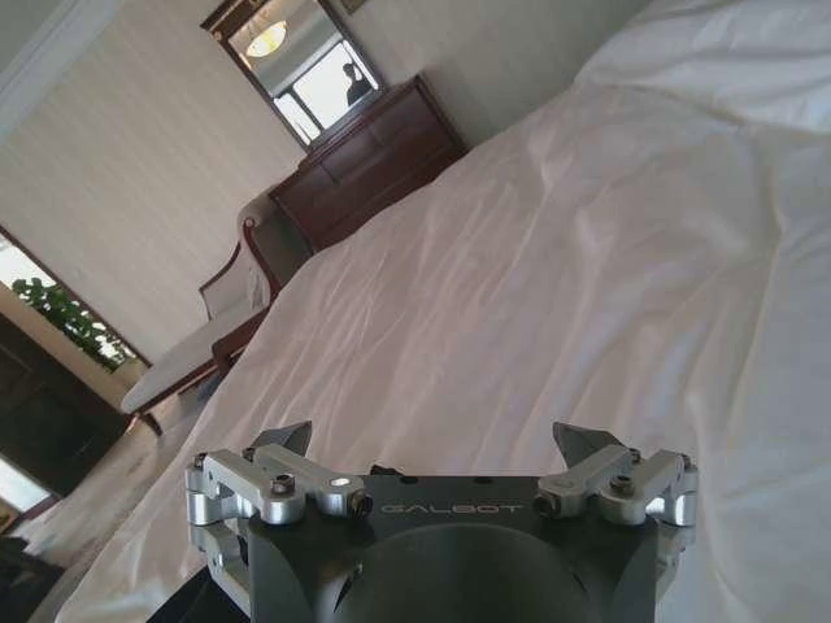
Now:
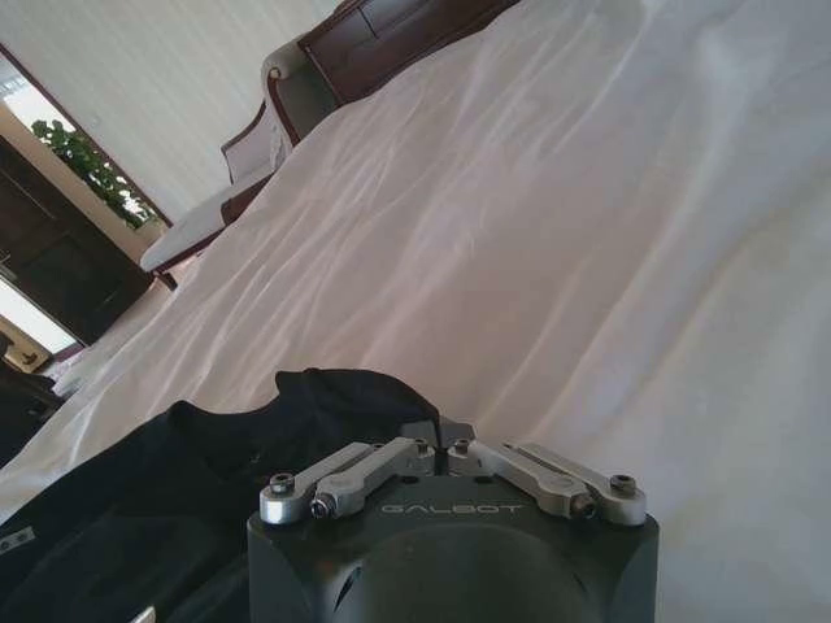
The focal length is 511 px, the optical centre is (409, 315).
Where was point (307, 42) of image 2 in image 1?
[276, 193]
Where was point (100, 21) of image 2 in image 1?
[86, 190]
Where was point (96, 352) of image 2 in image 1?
[73, 504]
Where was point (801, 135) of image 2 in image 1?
[628, 291]
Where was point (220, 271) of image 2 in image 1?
[235, 409]
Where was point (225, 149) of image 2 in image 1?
[202, 290]
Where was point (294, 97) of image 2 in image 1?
[267, 241]
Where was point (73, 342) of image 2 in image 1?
[46, 496]
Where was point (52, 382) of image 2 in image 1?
[24, 542]
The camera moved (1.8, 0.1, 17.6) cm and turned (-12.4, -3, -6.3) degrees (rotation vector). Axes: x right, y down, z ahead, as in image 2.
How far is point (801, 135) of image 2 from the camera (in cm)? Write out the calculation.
In image 1: (628, 291)
Lens distortion: small
With the camera's turn undone = (628, 291) rotated by (12.4, 3, 6.3) degrees = (675, 203)
Parallax in x = 675 − 801 = -126 px
Pixels from centre = 675 − 409 = 266 px
Depth = (focal length × move right − pixels from centre × move ahead) ÷ parallax = (511 × 1.8 − 266 × 17.6) ÷ (-126) = (919.8 − 4681.6) ÷ (-126) = -3761.8 ÷ (-126) = 29.9 cm
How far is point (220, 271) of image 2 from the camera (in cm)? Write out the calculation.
In image 1: (235, 409)
Lens distortion: small
With the camera's turn undone = (235, 409) rotated by (12.4, 3, 6.3) degrees = (263, 279)
Parallax in x = 263 − 220 = 43 px
Pixels from centre = 263 − 409 = -146 px
Depth = (focal length × move right − pixels from centre × move ahead) ÷ parallax = (511 × 1.8 − (-146) × 17.6) ÷ 43 = (919.8 − (-2569.6)) ÷ 43 = 3489.4 ÷ 43 = 81.1 cm
